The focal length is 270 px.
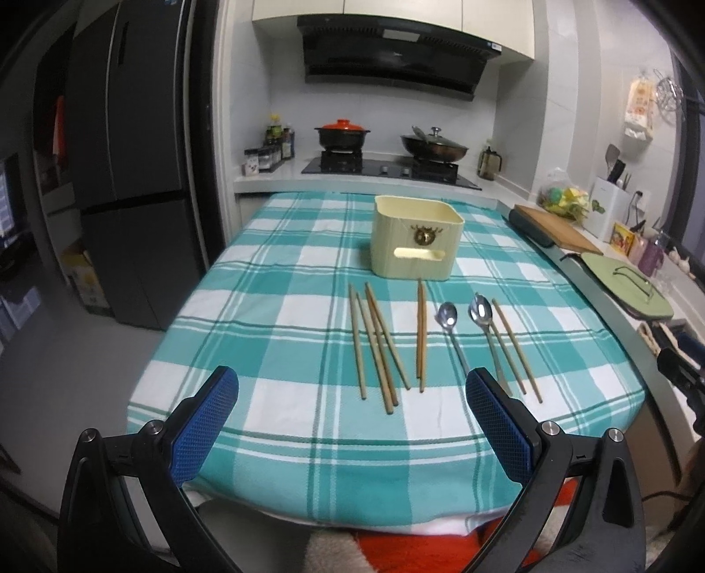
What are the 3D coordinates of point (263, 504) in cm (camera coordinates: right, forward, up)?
(-8.1, 18.8, -19.8)

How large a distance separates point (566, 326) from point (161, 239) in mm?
1396

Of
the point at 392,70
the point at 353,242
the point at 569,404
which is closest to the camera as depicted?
the point at 569,404

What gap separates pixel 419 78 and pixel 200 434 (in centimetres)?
151.9

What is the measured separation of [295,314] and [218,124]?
76.1 cm

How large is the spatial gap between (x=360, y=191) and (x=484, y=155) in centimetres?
88.0

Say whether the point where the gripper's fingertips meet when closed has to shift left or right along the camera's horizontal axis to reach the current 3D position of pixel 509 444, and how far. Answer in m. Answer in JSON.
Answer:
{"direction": "right", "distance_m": 0.053}

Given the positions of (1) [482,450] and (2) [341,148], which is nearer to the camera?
(1) [482,450]

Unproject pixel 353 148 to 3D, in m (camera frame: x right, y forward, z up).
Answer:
(0.015, 1.089, 0.636)

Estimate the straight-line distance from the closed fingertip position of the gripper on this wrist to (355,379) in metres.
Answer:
0.202

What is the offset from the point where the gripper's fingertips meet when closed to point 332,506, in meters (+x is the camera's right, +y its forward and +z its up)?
(-0.016, 0.062, -0.162)

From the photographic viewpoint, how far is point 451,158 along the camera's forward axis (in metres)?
1.029

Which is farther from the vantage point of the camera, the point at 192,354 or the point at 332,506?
the point at 192,354

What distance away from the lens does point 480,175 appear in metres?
1.317

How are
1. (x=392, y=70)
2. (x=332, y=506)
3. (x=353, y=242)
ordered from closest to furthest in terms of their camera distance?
1. (x=332, y=506)
2. (x=353, y=242)
3. (x=392, y=70)

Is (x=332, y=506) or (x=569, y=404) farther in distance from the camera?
(x=569, y=404)

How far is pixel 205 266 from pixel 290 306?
0.821m

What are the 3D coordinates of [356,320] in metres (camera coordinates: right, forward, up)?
(0.010, 0.403, -0.043)

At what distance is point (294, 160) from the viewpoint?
1211mm

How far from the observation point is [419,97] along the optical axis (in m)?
1.161

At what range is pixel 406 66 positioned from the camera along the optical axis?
3.130ft

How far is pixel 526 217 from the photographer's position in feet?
2.497

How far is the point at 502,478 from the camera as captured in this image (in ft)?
0.694

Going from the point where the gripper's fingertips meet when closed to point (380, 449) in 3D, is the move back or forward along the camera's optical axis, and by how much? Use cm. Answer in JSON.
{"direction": "forward", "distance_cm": 11.2}

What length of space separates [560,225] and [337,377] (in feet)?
3.133

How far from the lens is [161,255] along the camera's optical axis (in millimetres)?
1002

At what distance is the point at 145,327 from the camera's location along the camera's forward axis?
128.2 centimetres
